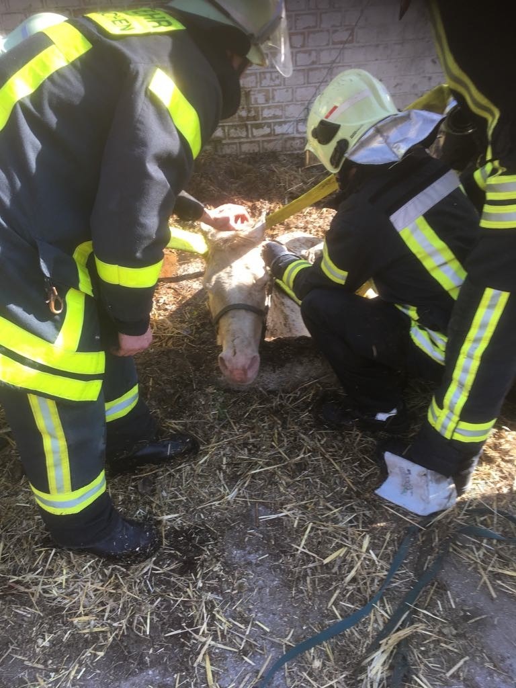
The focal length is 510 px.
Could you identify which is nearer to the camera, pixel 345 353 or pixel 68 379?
pixel 68 379

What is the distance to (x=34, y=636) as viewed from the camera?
2.43 m

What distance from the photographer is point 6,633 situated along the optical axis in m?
2.44

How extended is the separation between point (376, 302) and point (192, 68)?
6.06ft

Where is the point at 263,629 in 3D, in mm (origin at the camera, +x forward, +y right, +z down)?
(2400, 24, 1351)

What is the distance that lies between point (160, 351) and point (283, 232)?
76.1 inches

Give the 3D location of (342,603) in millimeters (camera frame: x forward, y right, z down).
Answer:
(2488, 416, 1272)

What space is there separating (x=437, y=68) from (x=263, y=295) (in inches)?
183

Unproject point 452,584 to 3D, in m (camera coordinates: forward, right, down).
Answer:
(2.55, 0.98, 1.21)

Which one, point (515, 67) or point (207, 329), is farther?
point (207, 329)

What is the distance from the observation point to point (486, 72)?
232 centimetres

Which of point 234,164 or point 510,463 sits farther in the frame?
point 234,164

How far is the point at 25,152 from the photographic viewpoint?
72.1 inches

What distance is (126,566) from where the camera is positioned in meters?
2.67

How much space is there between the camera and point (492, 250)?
2.34m

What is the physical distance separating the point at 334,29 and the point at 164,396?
4.98m

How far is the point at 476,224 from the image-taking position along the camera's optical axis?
2783 mm

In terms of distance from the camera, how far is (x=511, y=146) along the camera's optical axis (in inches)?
89.3

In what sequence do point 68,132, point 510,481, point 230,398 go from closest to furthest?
1. point 68,132
2. point 510,481
3. point 230,398

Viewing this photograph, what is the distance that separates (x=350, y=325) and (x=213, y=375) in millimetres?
1171

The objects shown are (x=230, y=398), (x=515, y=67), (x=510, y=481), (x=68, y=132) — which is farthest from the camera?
(x=230, y=398)

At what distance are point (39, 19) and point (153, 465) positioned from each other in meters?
2.40

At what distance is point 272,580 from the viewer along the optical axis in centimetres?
259
